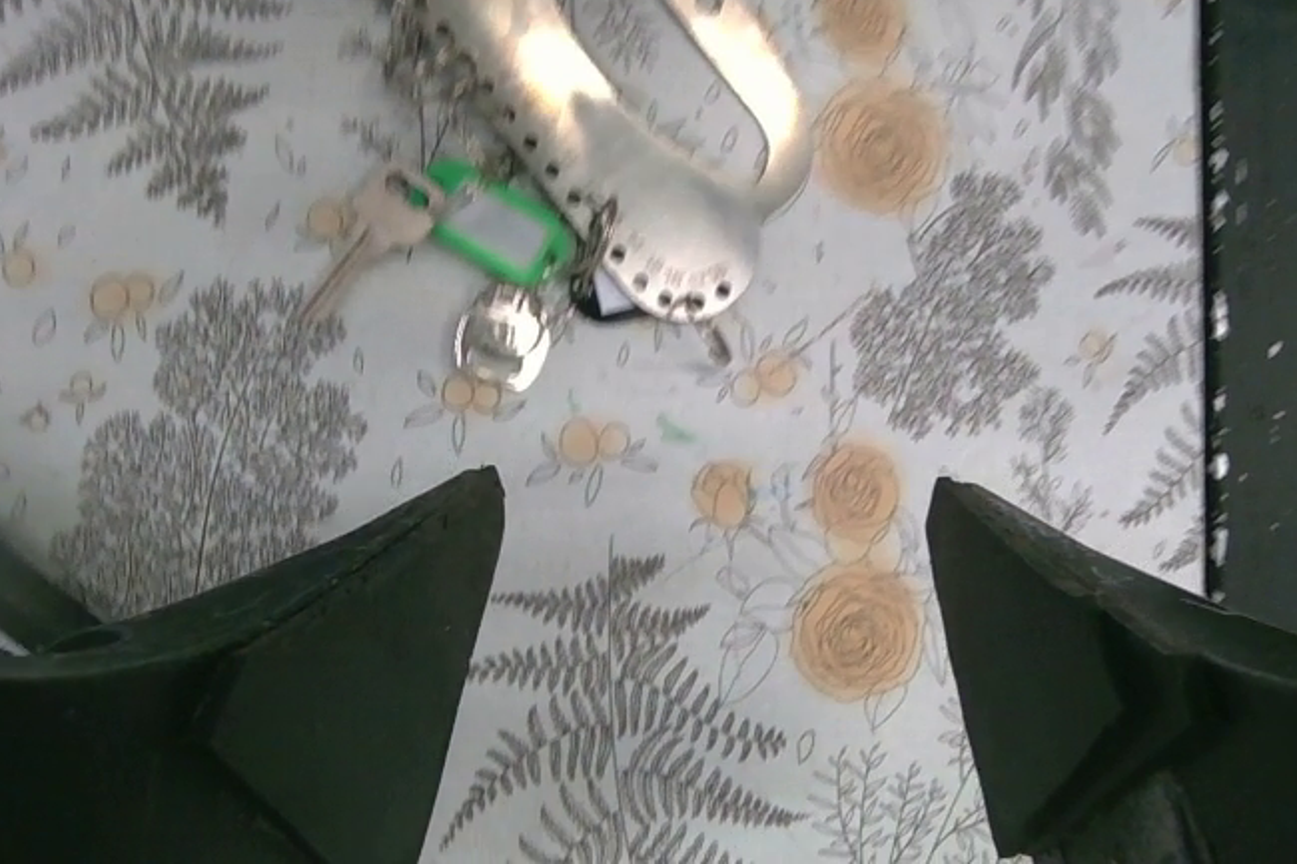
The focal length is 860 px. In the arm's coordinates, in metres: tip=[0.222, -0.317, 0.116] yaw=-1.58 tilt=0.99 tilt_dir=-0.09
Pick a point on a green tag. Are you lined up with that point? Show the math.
Green tag: at (503, 230)
Going straight down, the gripper lands at: (670, 498)
Gap right in the picture: about -0.049 m
Gap up in the picture: about 0.075 m
Picture right, in the arm's axes = (cos(yaw), sin(yaw)) = (cos(-1.58), sin(-1.58)) = (-0.009, -1.000)
Picture up, in the arm's axes = (-sin(yaw), cos(yaw)) = (1.000, -0.009)
Move = gap right * picture right + gap up * picture up = -0.049 * (-0.009, -1.000) + 0.075 * (1.000, -0.009) = (0.075, 0.048) m
New position = tip + move = (0.222, -0.317) + (0.075, 0.048) = (0.297, -0.269) m
Length of the move = sqrt(0.075^2 + 0.048^2) = 0.089 m
Lined up (within 0.02 m)? 0.089 >= 0.02, so no
